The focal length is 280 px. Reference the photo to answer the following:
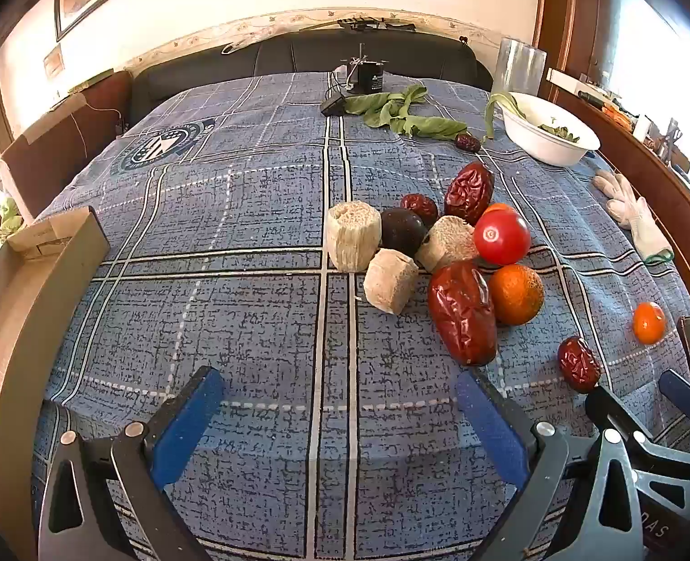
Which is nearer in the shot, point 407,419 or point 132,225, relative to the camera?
point 407,419

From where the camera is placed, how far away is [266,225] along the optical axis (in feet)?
0.56

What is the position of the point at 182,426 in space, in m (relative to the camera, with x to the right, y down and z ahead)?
(-0.052, 0.046, 0.069)

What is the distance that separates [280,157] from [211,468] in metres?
0.22

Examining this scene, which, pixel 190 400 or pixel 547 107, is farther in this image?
pixel 547 107

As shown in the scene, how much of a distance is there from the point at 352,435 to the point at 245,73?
1376 millimetres

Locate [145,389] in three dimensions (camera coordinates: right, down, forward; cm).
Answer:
(-9.7, 5.2, 10.2)

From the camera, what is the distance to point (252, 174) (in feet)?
0.59

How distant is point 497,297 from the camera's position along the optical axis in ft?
0.39

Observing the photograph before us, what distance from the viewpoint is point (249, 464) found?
88 millimetres

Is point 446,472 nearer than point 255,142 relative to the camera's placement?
Yes

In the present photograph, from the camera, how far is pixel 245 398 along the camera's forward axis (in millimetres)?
105

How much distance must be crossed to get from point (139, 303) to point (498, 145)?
37.6 centimetres

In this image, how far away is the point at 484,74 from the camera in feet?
2.90

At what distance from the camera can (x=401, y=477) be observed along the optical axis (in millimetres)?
86

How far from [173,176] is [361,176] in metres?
0.15

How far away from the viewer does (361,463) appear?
3.54 inches
